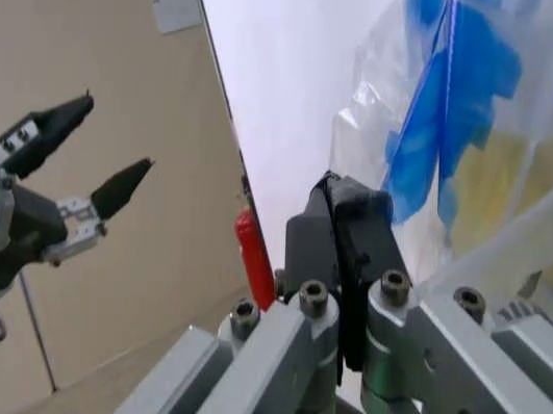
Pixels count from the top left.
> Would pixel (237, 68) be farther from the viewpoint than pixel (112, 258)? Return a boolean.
false
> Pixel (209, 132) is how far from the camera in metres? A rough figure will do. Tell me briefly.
About 2.3 m.
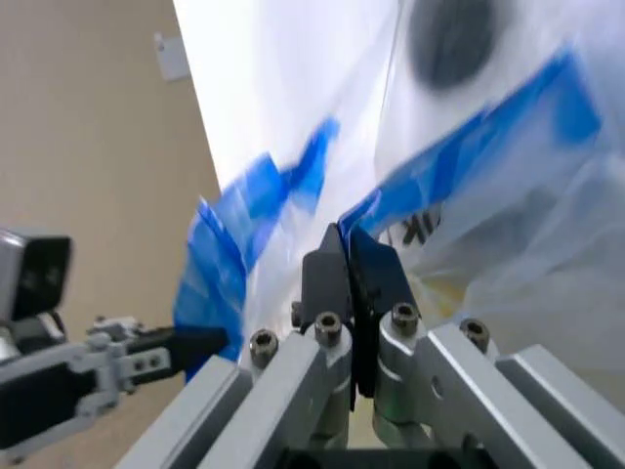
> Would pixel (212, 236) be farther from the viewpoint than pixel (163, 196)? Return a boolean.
false
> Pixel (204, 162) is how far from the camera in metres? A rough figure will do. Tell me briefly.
About 2.1 m.
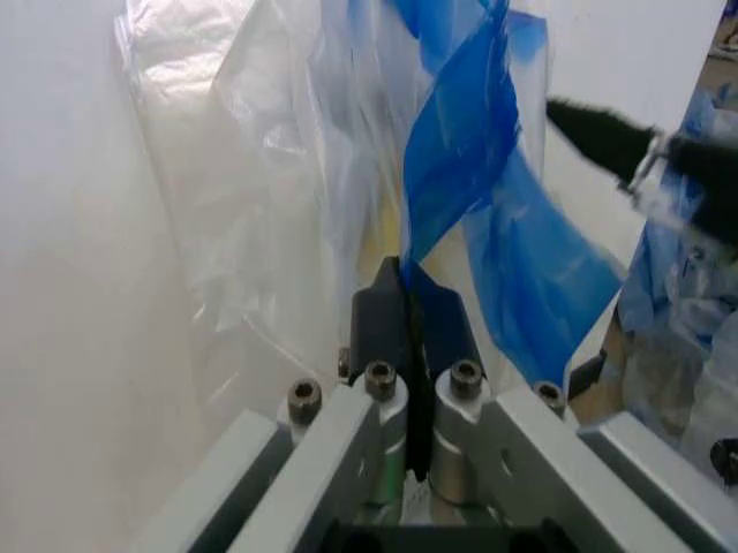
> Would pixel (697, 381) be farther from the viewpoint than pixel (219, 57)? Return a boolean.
true
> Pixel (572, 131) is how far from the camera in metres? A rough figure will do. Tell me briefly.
About 0.2 m.
